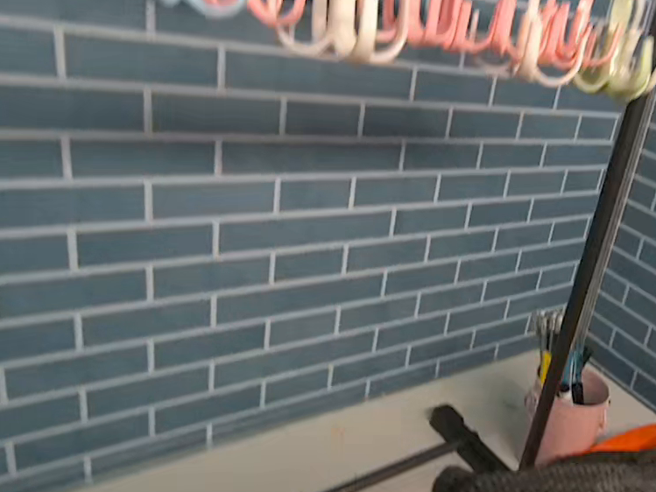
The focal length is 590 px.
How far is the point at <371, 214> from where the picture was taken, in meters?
0.735
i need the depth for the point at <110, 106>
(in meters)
0.568
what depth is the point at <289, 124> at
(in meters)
0.641
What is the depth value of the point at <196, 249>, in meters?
0.651
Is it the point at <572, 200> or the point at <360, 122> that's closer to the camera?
point at <360, 122>
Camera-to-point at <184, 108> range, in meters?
0.591
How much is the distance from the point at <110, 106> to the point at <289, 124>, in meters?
0.162
